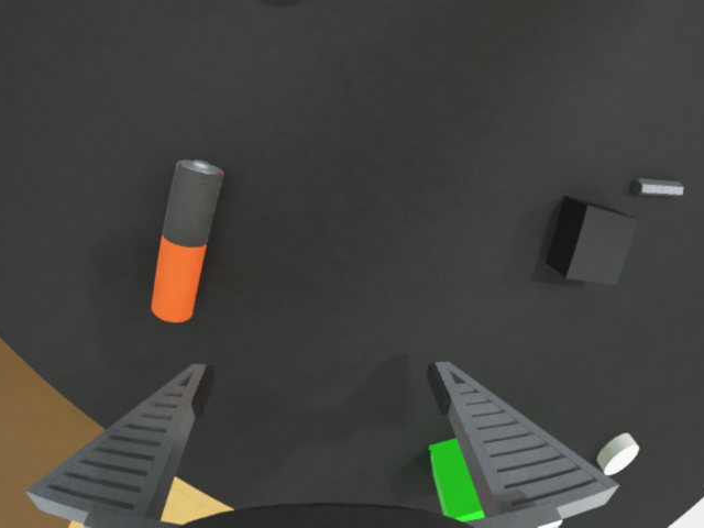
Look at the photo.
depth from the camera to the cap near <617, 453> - 17 cm.
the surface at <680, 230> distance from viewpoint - 13 cm.
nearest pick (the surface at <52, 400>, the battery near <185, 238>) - The battery near <185, 238>.
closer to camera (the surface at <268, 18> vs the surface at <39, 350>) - The surface at <268, 18>.
